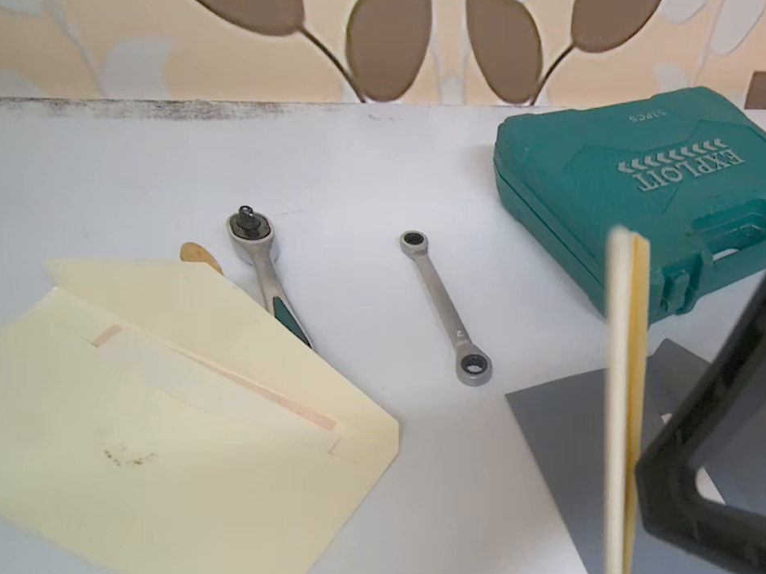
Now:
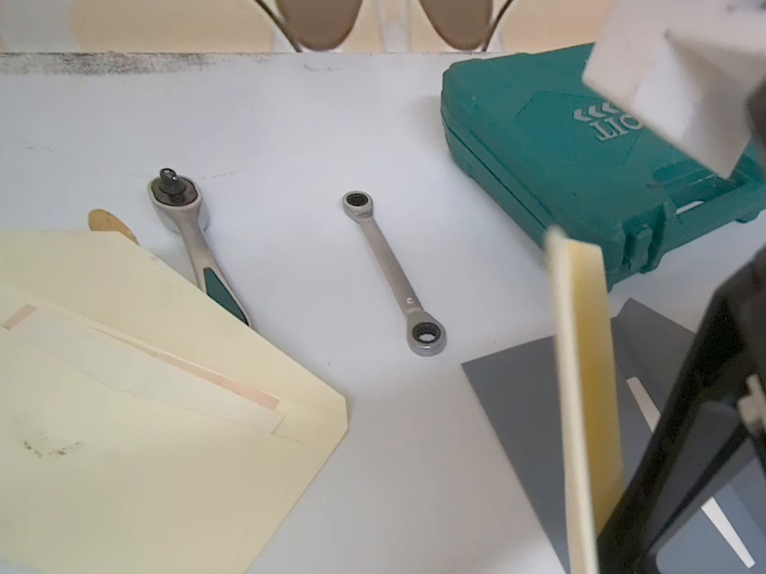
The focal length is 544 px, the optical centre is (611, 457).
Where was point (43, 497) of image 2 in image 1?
[120, 502]
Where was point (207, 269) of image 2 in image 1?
[276, 298]
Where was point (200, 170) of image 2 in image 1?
[273, 207]
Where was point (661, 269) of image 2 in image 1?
[695, 312]
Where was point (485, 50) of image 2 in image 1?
[534, 105]
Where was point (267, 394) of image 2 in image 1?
[326, 416]
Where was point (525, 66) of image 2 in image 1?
[574, 122]
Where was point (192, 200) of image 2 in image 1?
[265, 235]
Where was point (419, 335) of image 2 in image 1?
[467, 366]
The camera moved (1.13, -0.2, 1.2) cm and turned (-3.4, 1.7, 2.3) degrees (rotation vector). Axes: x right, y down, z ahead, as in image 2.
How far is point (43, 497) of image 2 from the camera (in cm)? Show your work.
Match in image 1: (120, 502)
Lens distortion: small
Without the rotation = (120, 502) rotated by (3.4, -1.7, -2.3) degrees = (94, 491)
Shift in x = 94 - 43 = 51 px
Pixels from centre = 94 - 611 = -517 px
Depth = (focal length · move right - pixels from centre · move ahead) / shift = (544 · 1.13 - (-517) · 1.2) / 51 = (614.72 - (-620.4)) / 51 = 1235.12 / 51 = 24.2 cm
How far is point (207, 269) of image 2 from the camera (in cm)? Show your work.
Match in image 1: (276, 298)
Lens distortion: small, but non-square pixels can throw off triangulation
Depth ≈ 31.1 cm
